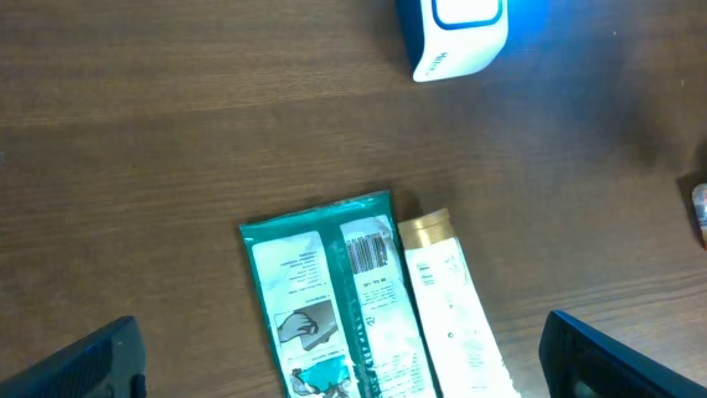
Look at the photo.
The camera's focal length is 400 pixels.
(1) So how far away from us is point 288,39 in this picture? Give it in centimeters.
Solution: 39.9 cm
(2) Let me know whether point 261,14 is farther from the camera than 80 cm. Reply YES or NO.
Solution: NO
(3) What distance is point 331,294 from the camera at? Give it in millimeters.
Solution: 357 mm
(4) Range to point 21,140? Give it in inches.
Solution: 13.1 in
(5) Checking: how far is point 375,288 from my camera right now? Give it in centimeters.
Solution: 36.8 cm
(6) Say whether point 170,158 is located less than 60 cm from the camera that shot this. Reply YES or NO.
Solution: YES
